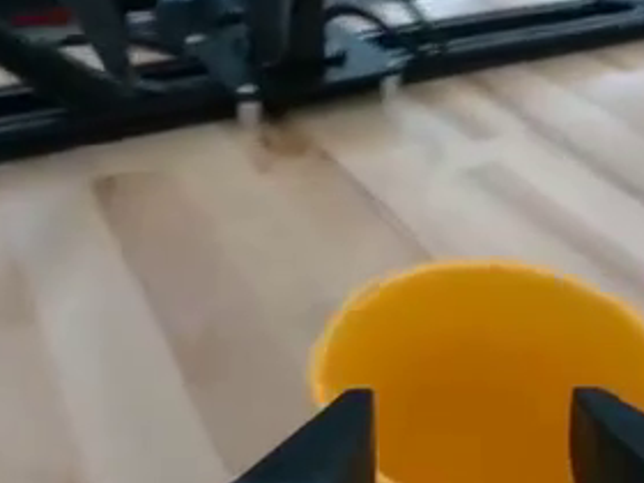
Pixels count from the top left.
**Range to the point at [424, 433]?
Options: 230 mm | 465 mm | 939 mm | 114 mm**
230 mm

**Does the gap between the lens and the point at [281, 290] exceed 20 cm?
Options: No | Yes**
Yes

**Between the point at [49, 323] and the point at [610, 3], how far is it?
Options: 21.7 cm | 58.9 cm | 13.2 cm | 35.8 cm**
58.9 cm

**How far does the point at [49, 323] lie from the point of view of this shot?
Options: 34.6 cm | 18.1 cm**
34.6 cm

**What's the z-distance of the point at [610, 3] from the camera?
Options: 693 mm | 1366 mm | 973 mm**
693 mm

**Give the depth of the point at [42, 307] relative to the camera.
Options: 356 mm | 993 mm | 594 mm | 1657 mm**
356 mm

